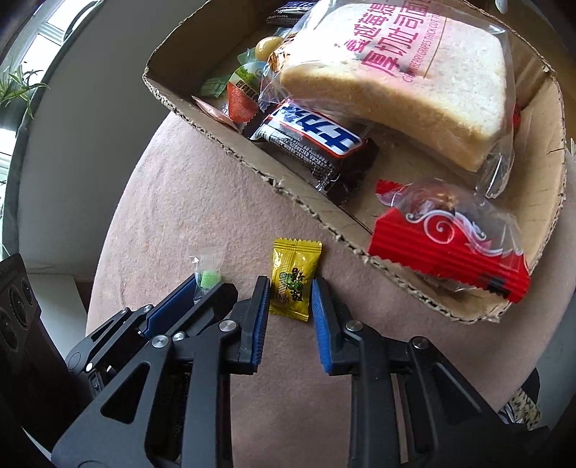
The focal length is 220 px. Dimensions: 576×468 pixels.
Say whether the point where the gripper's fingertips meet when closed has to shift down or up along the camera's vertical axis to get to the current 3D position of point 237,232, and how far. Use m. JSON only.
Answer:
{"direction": "up", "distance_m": 0.034}

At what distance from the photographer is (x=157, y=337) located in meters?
0.065

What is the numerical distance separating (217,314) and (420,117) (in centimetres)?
13.2

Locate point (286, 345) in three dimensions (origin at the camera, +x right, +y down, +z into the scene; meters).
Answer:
(-0.001, 0.063, 0.107)

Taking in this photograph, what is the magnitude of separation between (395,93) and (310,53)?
5.1cm

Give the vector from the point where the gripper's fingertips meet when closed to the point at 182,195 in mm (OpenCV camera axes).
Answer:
(-74, -59, 9)

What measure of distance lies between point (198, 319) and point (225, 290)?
2.2cm

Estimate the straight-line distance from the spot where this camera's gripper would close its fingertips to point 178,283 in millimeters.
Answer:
75

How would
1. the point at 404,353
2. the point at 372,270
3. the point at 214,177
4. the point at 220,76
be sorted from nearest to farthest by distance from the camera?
1. the point at 404,353
2. the point at 372,270
3. the point at 214,177
4. the point at 220,76

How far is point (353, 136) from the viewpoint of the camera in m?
0.108

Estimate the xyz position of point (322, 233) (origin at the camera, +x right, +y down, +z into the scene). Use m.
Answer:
(0.016, 0.003, 0.108)

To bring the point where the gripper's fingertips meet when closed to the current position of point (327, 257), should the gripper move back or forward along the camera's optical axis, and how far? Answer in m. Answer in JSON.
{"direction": "back", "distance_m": 0.024}

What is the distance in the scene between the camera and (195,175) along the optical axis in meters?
0.136

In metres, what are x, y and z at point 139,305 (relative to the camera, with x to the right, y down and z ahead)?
(-0.123, 0.064, 0.145)

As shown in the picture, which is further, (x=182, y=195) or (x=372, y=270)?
(x=182, y=195)

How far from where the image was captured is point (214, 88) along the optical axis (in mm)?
155

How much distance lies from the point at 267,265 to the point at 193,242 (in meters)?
0.053

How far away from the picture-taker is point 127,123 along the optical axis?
432mm

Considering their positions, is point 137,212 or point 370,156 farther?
point 137,212

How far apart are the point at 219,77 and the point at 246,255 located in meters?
0.153

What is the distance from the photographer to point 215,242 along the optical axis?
0.126 metres

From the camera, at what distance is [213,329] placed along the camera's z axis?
0.073 m

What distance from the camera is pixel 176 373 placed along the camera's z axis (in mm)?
58

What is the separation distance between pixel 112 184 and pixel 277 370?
0.678 meters

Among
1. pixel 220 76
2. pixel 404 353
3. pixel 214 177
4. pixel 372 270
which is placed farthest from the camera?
pixel 220 76

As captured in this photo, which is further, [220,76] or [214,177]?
[220,76]

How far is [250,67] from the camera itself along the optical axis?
12.5 centimetres
